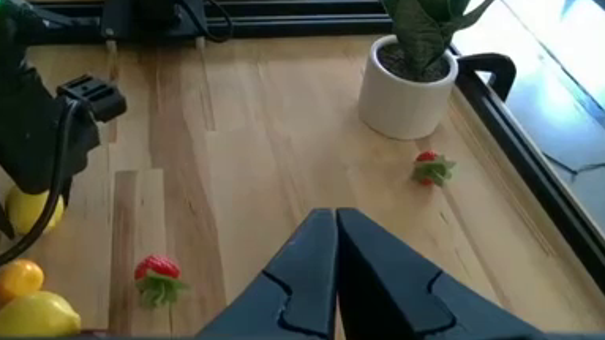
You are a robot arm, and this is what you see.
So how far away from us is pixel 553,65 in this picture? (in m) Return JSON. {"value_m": 2.310}
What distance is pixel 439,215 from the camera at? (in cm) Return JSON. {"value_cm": 48.7}
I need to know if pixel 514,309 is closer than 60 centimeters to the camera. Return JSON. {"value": true}
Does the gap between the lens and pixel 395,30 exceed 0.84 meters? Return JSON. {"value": false}
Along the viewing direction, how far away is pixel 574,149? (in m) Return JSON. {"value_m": 1.913}
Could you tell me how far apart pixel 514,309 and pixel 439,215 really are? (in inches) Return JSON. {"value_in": 4.0}
